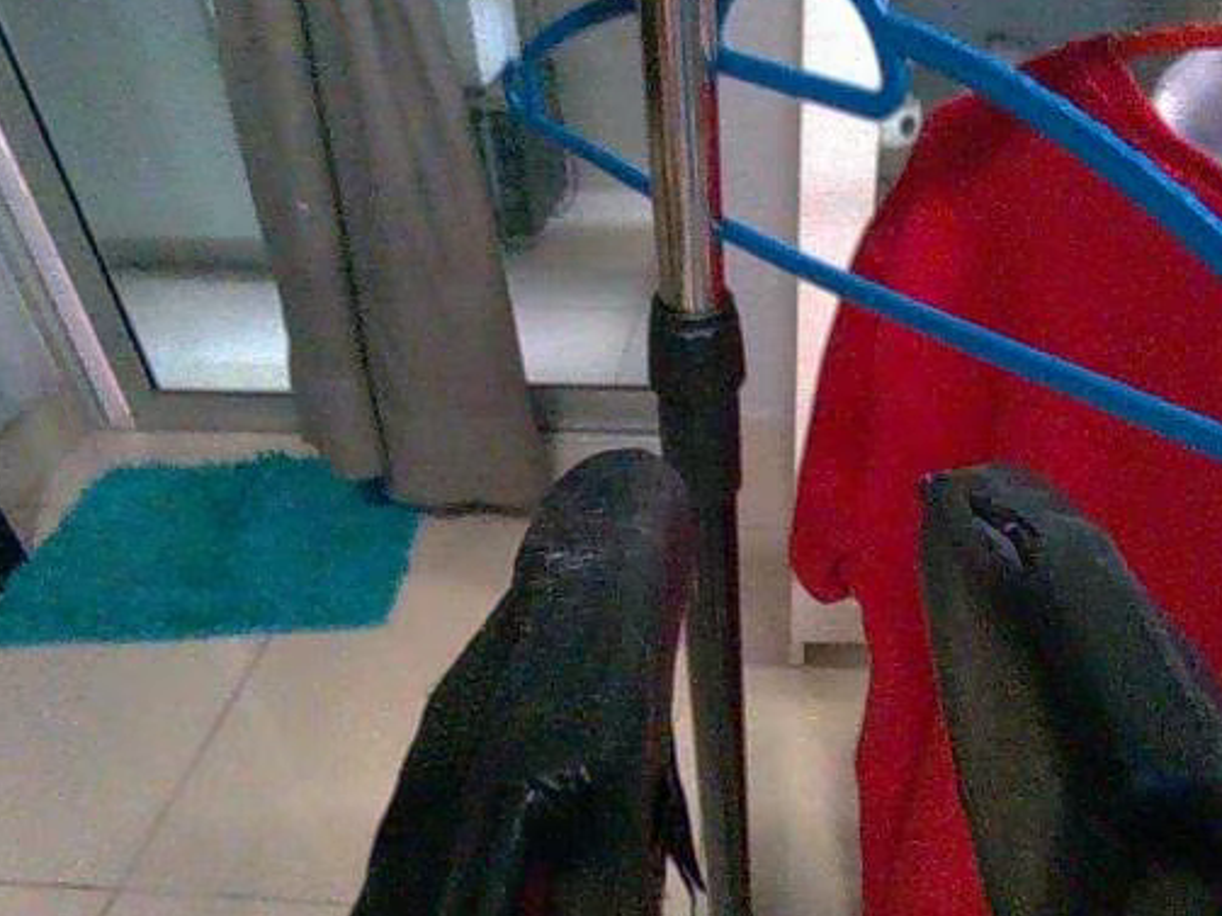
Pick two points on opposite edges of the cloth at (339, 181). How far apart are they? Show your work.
Physical span ≈ 25.9 cm
Endpoints: (256, 201), (474, 151)
Span in the image = sqrt((474 - 256)^2 + (201 - 151)^2) = 224 px
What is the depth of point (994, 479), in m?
0.089
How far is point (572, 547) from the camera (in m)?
0.078
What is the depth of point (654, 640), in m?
0.072
